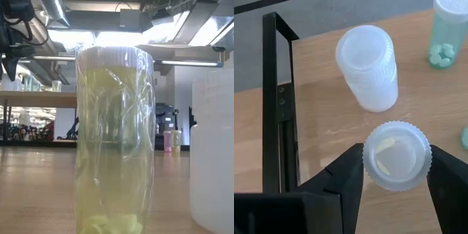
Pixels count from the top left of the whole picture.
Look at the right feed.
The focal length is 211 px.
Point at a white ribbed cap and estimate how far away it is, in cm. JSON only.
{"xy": [396, 156], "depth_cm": 9.5}
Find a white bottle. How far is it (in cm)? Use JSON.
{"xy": [365, 65], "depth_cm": 10.8}
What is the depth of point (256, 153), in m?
0.323
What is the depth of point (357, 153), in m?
0.094
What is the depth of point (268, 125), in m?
0.135
